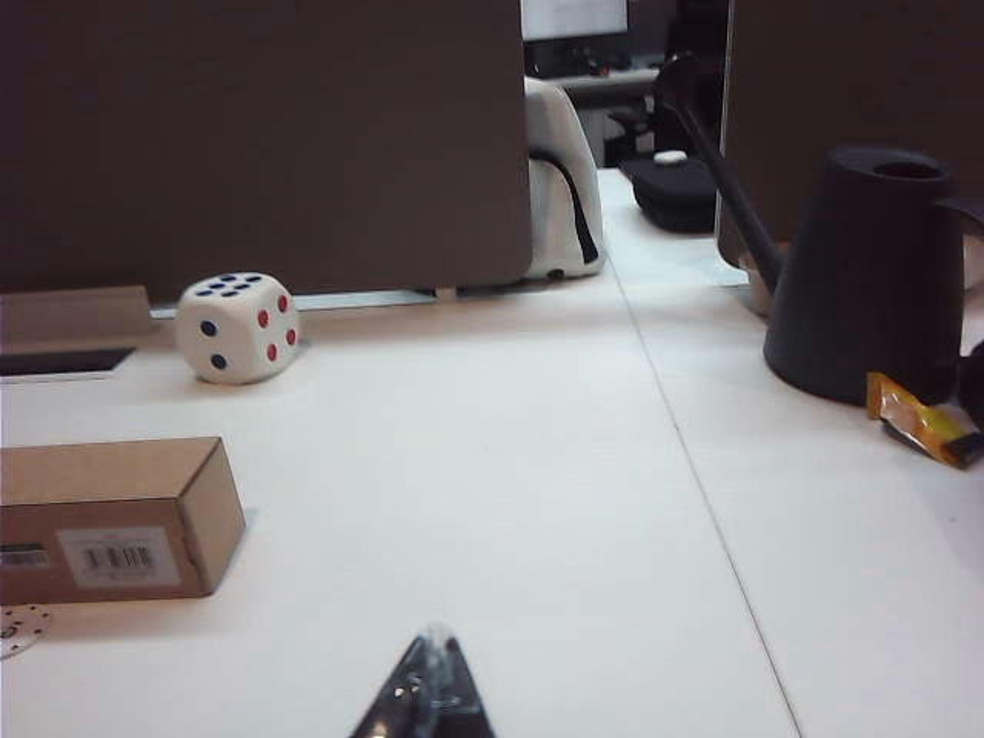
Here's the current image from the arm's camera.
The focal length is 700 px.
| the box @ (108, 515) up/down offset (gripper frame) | down: 183 millimeters |
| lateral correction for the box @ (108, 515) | left: 206 millimeters |
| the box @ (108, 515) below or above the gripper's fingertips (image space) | above |
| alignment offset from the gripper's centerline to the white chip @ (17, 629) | left: 260 millimeters, down: 242 millimeters |
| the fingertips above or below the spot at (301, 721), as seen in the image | above |
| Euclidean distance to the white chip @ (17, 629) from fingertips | 400 millimeters |
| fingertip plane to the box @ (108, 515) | 213 millimeters |
